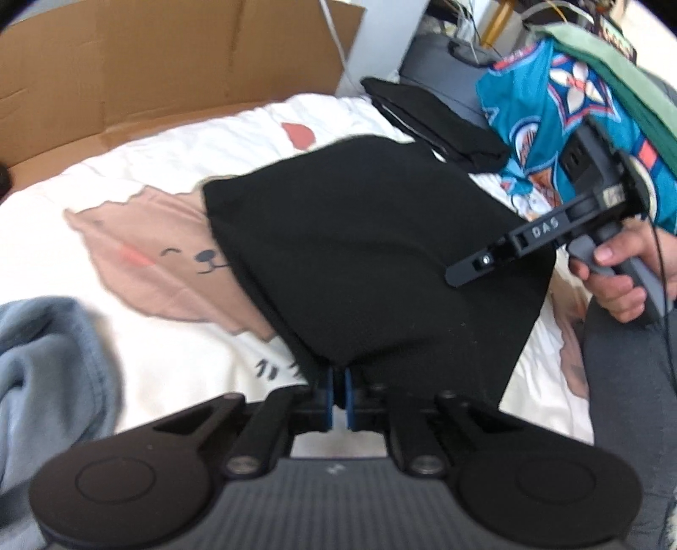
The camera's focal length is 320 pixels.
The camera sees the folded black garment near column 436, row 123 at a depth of 472 millimeters.
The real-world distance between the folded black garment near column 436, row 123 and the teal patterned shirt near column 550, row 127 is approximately 261 millimeters.
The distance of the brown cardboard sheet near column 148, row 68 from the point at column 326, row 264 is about 398 millimeters.
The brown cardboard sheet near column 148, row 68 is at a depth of 287 millimeters.
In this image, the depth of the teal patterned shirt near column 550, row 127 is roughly 451 millimeters.
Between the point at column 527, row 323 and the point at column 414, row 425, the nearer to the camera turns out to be the point at column 414, row 425.
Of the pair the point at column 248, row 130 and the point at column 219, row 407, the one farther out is the point at column 248, row 130.
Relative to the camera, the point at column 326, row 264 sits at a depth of 221 millimeters.
